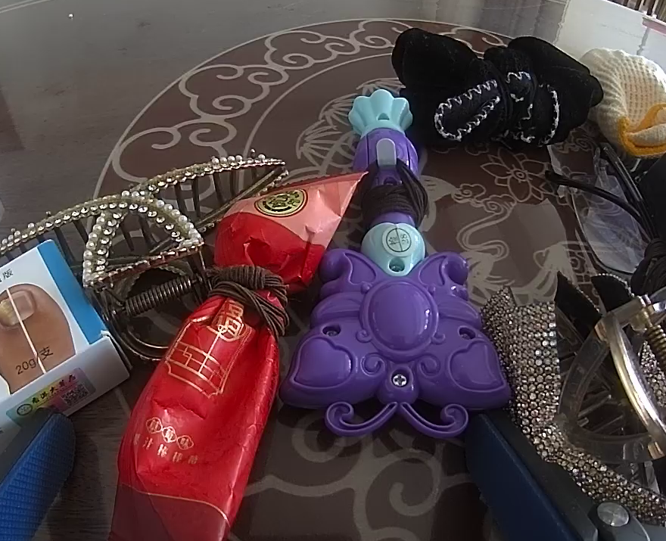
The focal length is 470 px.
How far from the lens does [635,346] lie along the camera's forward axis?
0.09 m

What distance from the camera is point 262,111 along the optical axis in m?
0.19

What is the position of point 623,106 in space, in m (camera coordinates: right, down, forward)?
(0.138, -0.075, 0.176)

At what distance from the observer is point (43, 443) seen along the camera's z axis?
8.1 centimetres

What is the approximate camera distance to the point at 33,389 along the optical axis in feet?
0.28

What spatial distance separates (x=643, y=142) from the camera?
0.548ft

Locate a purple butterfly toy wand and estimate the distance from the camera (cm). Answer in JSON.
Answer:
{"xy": [392, 338], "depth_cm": 10.6}

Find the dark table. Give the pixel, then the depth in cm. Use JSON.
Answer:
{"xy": [157, 73], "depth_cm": 20.4}

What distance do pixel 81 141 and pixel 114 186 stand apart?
0.04 m

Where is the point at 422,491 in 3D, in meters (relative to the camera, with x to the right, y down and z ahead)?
(0.023, 0.053, 0.104)

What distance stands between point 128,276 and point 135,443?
0.04 meters

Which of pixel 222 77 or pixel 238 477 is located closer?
pixel 238 477

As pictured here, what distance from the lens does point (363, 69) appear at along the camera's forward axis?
0.724 ft

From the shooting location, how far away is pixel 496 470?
0.300 ft

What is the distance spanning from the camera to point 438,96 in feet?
0.54

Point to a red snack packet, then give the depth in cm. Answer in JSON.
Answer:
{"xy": [203, 436], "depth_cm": 8.4}

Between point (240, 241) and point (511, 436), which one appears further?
point (240, 241)

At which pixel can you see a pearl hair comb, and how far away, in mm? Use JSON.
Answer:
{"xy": [142, 225], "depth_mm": 113}

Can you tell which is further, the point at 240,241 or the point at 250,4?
the point at 250,4

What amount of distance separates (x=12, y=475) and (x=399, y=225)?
112mm
